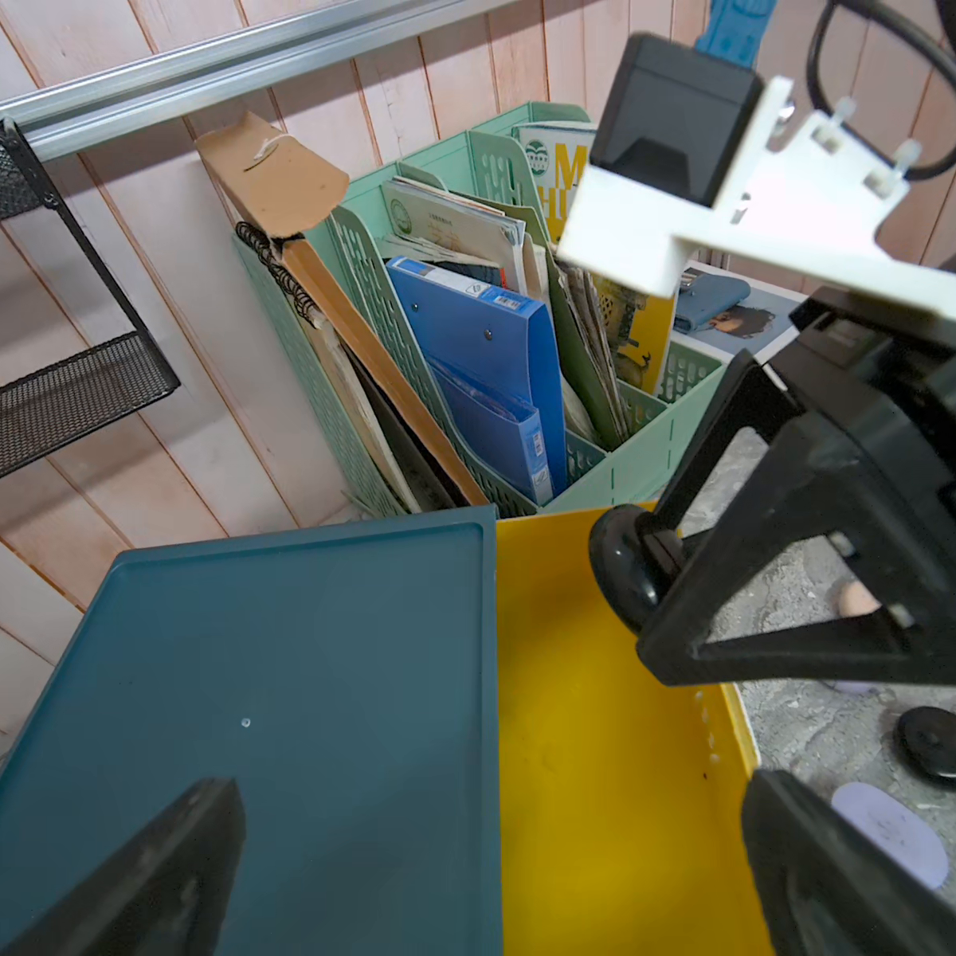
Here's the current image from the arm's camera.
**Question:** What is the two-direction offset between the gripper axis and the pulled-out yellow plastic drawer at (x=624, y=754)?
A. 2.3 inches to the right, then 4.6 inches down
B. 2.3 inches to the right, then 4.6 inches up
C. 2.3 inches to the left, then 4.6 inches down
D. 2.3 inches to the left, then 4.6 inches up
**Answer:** A

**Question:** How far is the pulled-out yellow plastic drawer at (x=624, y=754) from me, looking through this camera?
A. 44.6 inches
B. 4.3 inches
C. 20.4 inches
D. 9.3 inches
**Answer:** D

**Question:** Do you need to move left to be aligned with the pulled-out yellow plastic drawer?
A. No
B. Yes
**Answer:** A

